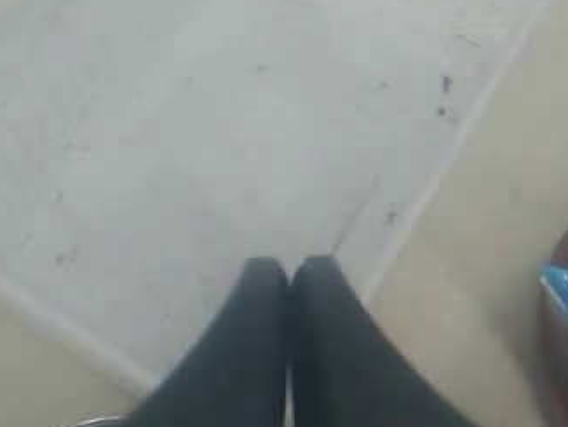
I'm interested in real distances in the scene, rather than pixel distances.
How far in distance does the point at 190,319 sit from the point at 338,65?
125mm

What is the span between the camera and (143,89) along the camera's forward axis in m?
0.35

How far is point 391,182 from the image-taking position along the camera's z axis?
0.34 metres

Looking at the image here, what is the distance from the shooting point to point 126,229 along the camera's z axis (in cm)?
33.1

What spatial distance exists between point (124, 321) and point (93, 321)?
0.037 feet

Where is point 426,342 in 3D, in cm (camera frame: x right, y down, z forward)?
(5.2, 4.7, 32.3)

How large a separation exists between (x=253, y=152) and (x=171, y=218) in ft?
0.14

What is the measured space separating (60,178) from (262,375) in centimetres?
26.4

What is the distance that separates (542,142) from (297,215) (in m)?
0.11

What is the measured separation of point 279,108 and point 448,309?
105 mm

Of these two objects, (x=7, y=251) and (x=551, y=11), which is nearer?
(x=7, y=251)

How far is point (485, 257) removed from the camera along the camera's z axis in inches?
13.27

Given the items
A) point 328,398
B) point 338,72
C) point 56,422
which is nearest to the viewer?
point 328,398

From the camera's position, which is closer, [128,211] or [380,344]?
[380,344]

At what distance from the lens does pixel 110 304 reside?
31.9 centimetres

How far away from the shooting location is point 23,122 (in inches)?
12.09

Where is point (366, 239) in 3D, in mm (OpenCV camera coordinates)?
(32, 10, 331)

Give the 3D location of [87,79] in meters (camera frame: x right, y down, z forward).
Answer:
(-0.076, -0.052, 0.328)

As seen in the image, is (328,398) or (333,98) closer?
(328,398)

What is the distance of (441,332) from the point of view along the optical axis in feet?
1.06

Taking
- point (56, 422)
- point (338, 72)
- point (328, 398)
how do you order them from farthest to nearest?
point (338, 72) → point (56, 422) → point (328, 398)

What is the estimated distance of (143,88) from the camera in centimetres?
35.3

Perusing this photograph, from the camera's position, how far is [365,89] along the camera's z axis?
359mm
